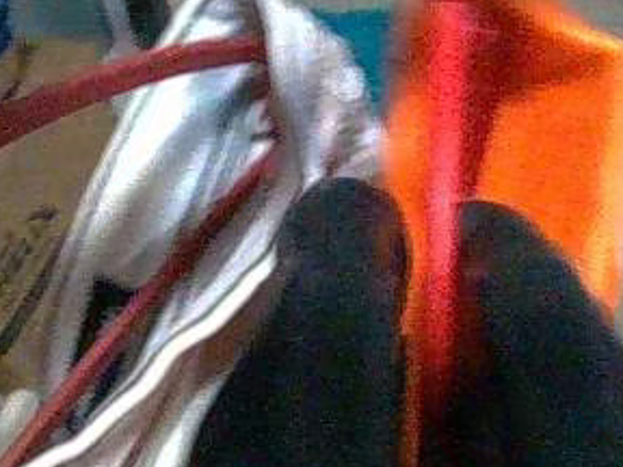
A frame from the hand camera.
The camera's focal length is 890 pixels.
[request] How far off is the point at (492, 225) from the white garment at (210, 267)? Report lengths in millimeters. A rough figure will do.
[reply] The distance from the white garment at (210, 267) to the point at (492, 225) is 148 mm.
[request] Is the point at (191, 329) less than 430 mm from the camera?
[reply] yes
[request] depth from camera for the white garment at (210, 267)
Report lengths in millimeters. A rough figure will do.
[reply] The camera sees the white garment at (210, 267) at a depth of 228 mm.
[request] Between the point at (297, 219) and the point at (243, 174), which is at greater depth?
[reply] Between the point at (297, 219) and the point at (243, 174), the one lying at greater depth is the point at (243, 174).
[request] Work out how far the point at (492, 225) is from the camera's viewpoint. Report lengths in millimeters. A rough figure will do.
[reply] The range from the camera to the point at (492, 225) is 87 mm.
[request] which is nearer, the point at (453, 210) or the point at (275, 171)
[reply] In the comparison between the point at (453, 210) and the point at (275, 171), the closer to the camera is the point at (453, 210).
